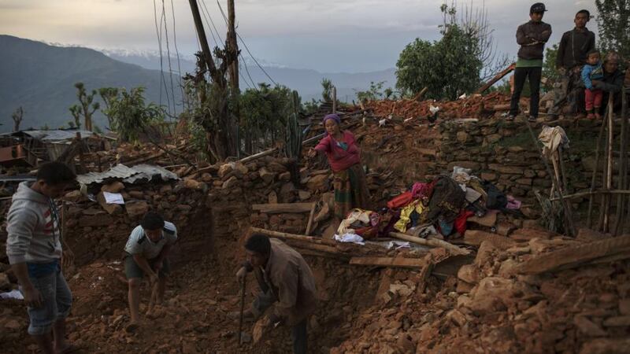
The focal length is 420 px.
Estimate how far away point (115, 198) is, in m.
6.270
